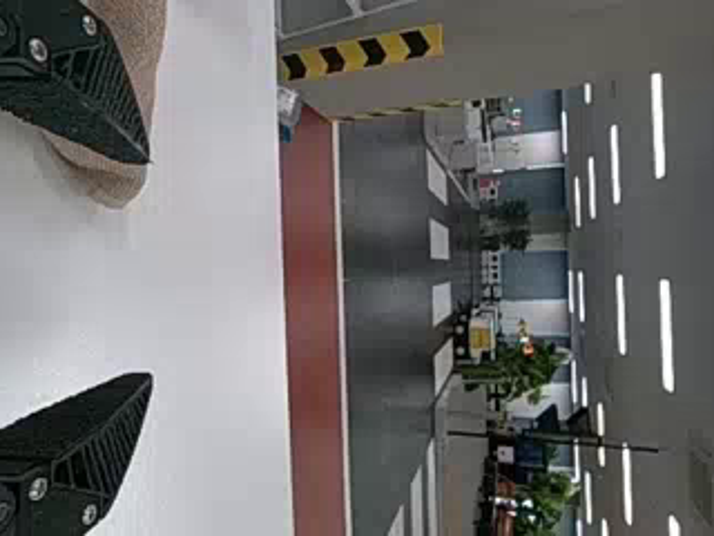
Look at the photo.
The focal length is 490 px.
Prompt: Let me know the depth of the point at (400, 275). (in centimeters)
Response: 487.3 centimeters

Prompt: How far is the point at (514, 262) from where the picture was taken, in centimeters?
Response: 1132.0 centimeters

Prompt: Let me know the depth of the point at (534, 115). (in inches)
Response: 441.9 inches

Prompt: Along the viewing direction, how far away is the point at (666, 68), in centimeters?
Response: 239.5 centimeters

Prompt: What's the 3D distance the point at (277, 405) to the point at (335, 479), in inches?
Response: 105.4 inches

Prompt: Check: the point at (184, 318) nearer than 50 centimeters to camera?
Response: yes

